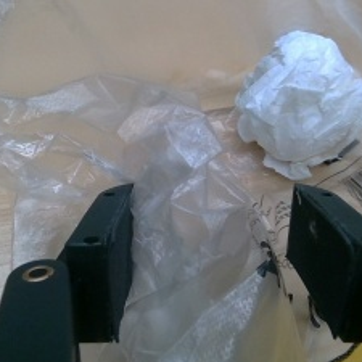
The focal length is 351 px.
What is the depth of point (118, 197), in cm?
9.7
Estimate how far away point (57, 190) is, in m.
0.145
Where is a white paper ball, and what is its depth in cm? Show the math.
Position in the image: (308, 108)
Opposite edges: (253, 141), (348, 64)
Span in pixels = √((348 - 253)² + (141 - 64)²) = 122 px
True span ≈ 4.7 cm
Distance from the camera = focal length × true span / span in pixels = 351 × 4.7 / 122 = 13.5 cm
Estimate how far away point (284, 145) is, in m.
0.143
